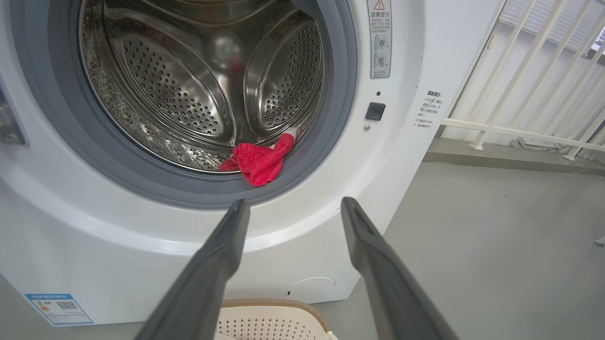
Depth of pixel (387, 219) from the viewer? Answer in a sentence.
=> Its depth is about 39.8 centimeters.
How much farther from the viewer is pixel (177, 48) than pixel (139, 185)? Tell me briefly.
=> About 22.5 centimeters further away.
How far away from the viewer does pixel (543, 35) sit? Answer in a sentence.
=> Pixel (543, 35) sits about 118.6 centimeters away.
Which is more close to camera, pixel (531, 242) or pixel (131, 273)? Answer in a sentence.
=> Pixel (131, 273) is closer.
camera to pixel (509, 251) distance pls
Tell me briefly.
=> Close to 85.2 centimeters.
